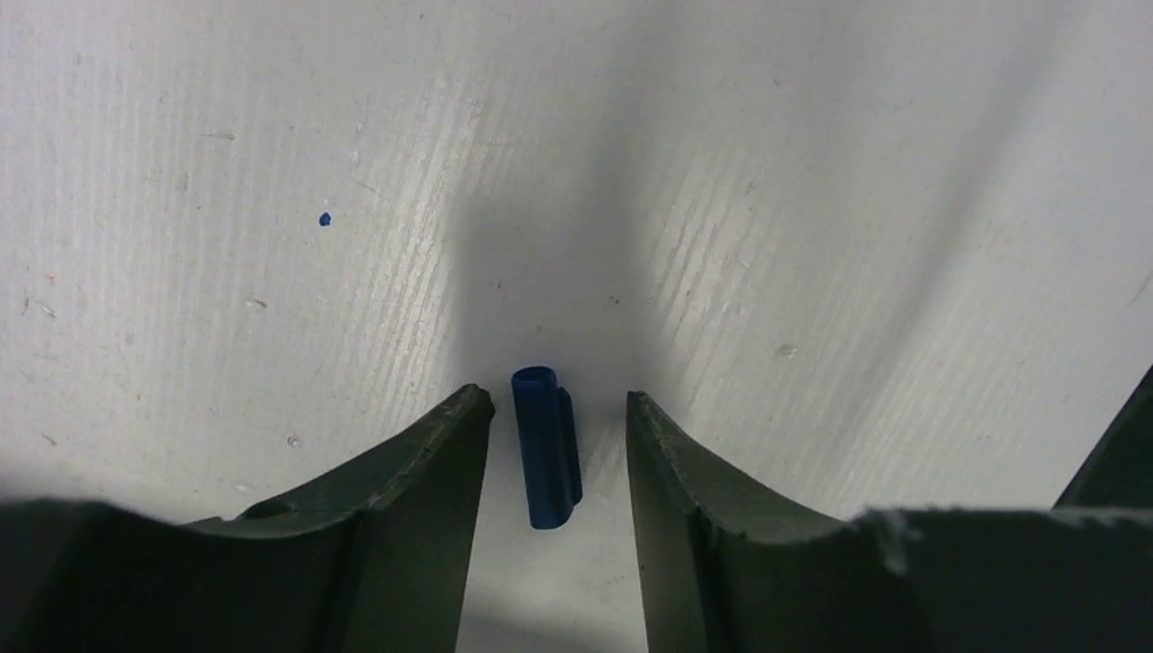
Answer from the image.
The blue marker cap at (545, 427) is how far from the camera? Tell me briefly. 5.7 in, roughly.
Teleop here, how wide is the blue marker cap at (545, 427) so I can set the jaws? Tell me briefly. About 0.5 in, judging by the image.
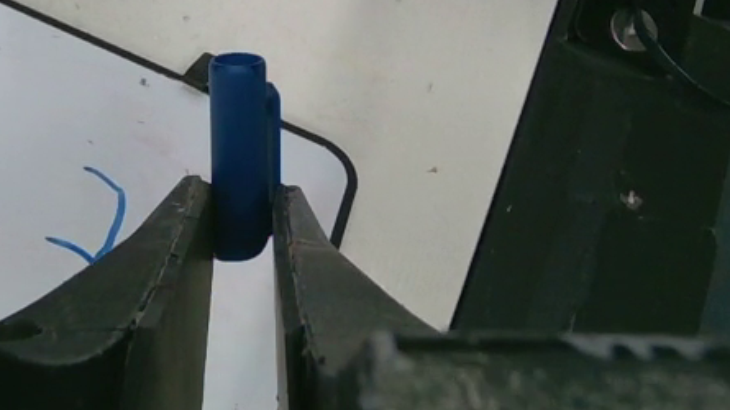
The blue marker cap at (243, 99) is how far from the camera? Tell me briefly. 5.3 in, roughly.
